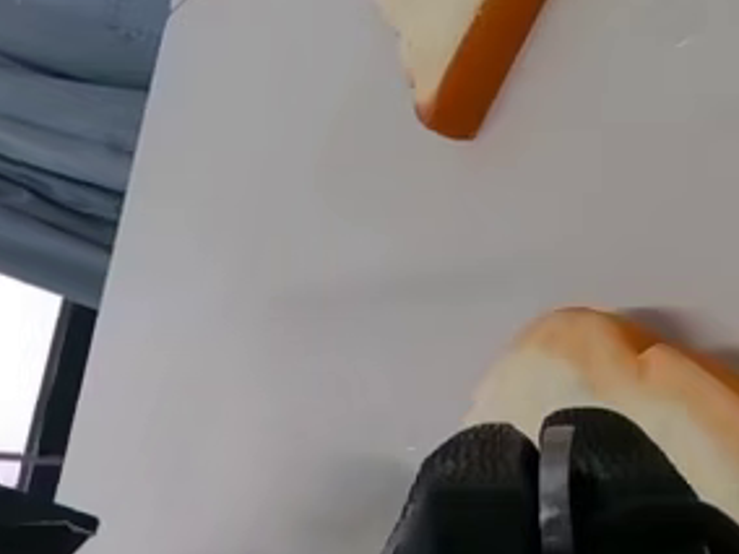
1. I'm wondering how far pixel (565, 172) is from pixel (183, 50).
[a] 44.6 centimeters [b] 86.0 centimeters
[a] 44.6 centimeters
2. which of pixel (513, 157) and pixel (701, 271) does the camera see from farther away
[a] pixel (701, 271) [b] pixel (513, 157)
[b] pixel (513, 157)
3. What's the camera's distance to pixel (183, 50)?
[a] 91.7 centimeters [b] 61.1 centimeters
[b] 61.1 centimeters
